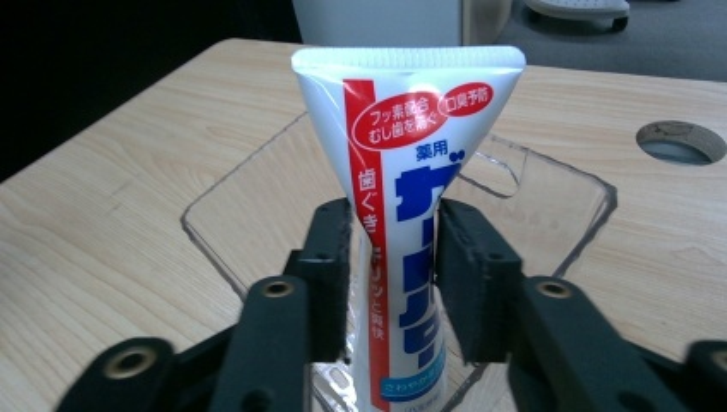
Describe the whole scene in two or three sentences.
A black two-fingered gripper is holding a white, red and blue tube with Japanese writing on it. Behind and below the tube is a clear plastic container on a light wood-grain table. The table has a hole in its top, and part of a wheeled chair base can be seen on the floor beyond.
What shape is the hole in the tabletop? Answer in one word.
Round
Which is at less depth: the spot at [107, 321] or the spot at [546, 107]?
the spot at [107, 321]
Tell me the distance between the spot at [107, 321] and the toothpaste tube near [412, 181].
24.6 centimetres
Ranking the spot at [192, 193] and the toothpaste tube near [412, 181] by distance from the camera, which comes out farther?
the spot at [192, 193]
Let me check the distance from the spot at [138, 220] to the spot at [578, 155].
34.2 centimetres
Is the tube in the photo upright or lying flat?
Upright
